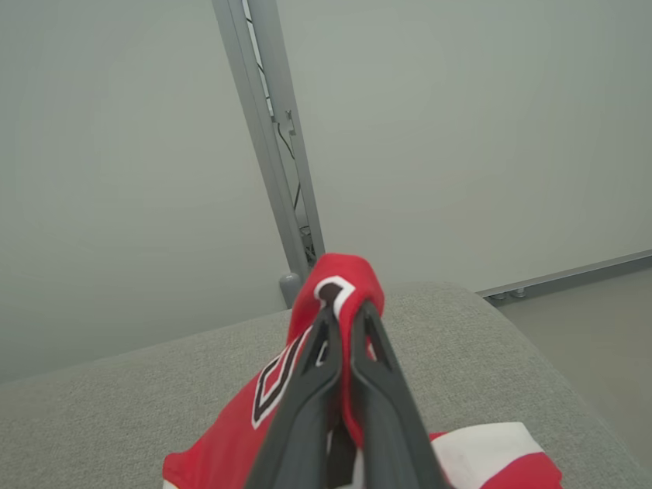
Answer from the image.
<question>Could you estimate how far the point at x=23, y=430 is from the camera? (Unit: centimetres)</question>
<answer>31.2 cm</answer>
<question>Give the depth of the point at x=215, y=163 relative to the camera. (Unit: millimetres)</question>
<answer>574 mm</answer>
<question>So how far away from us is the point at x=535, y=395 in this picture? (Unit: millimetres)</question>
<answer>258 mm</answer>
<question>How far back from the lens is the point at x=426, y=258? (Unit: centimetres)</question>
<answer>71.5 cm</answer>
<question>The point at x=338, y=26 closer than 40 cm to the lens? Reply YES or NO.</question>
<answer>NO</answer>
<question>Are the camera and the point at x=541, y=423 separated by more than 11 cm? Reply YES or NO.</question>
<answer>YES</answer>
